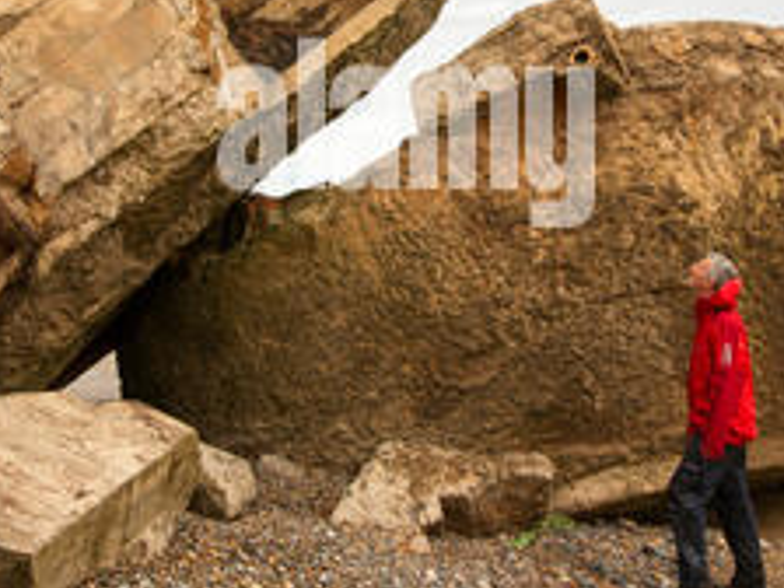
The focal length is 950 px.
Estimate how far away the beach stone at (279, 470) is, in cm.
507.8
